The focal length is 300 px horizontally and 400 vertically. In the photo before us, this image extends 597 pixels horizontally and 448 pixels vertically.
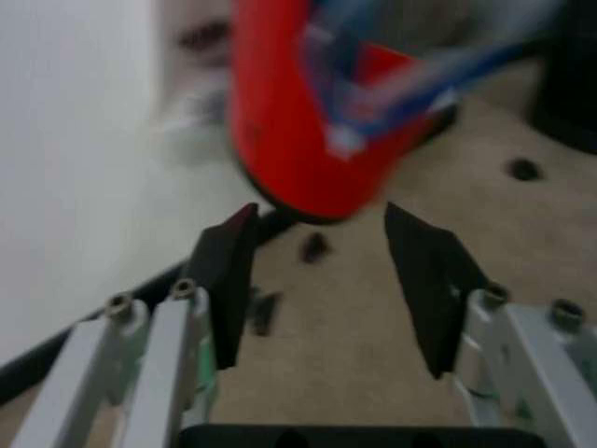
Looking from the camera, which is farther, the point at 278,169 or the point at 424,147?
the point at 424,147

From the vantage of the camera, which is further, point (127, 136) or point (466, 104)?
point (466, 104)

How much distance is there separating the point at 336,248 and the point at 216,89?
302mm

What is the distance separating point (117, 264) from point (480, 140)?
2.583 feet

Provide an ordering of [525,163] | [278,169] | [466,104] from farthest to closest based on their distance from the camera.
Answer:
[466,104] > [525,163] > [278,169]

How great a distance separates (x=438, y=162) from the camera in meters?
0.69

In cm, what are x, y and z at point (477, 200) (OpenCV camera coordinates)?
(36.1, -3.8, 60.6)

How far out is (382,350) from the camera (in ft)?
1.47

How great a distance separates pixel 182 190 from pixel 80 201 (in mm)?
134

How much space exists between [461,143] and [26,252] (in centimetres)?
83.7

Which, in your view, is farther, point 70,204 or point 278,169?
point 70,204

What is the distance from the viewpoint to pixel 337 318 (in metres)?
0.49

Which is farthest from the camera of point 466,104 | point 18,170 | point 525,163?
point 466,104

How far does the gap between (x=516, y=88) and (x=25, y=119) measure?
1.08 metres

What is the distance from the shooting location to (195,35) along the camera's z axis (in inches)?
15.05

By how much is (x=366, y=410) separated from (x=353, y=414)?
0.060ft

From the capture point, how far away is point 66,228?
410mm

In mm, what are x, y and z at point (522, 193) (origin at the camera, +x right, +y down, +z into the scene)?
(450, -47, 601)

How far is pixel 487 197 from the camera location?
1.993 ft

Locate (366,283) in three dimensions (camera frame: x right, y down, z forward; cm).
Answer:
(11.8, 7.5, 52.2)

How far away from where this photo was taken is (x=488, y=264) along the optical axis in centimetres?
51.7

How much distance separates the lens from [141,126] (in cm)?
41.0

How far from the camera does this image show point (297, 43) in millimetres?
182
